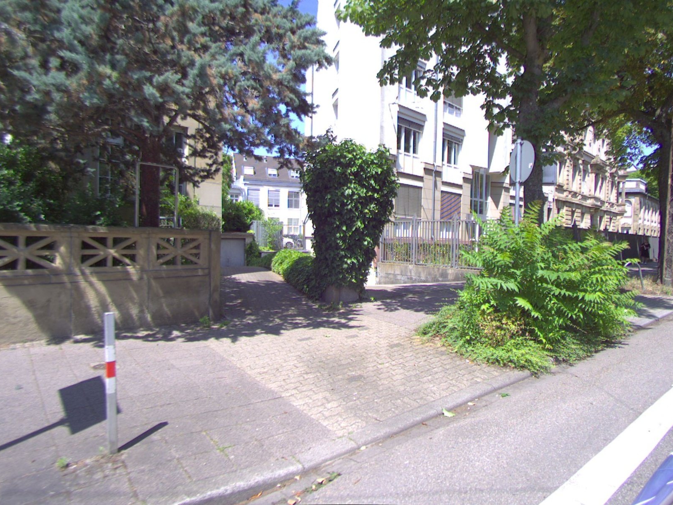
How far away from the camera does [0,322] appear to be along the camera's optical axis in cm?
495

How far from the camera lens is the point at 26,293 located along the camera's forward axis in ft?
16.7

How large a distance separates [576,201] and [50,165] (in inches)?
1492

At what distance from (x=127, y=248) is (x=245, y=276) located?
23.8 feet

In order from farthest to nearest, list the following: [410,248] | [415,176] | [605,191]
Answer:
1. [605,191]
2. [415,176]
3. [410,248]

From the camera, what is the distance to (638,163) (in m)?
24.3

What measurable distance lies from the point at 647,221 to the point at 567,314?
65.5 metres

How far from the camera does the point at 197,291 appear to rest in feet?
21.4

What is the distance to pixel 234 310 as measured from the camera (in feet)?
24.9

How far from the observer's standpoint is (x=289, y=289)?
10.4 meters

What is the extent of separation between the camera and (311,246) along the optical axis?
8956 mm

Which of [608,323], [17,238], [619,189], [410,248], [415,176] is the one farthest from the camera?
[619,189]

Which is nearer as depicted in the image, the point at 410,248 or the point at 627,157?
the point at 410,248

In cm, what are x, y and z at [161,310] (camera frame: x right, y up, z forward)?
(-255, -81, 619)

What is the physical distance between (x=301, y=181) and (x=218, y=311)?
2.89 meters

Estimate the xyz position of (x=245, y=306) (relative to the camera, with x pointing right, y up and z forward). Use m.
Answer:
(-1.71, -0.98, 7.94)

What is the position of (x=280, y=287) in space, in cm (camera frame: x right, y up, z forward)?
(-141, -86, 1066)

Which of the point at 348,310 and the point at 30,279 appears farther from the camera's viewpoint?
the point at 348,310

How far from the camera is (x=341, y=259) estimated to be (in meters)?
8.24

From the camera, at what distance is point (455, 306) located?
6.58m

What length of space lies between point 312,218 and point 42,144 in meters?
5.03

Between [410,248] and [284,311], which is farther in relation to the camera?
[410,248]

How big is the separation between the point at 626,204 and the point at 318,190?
163 ft
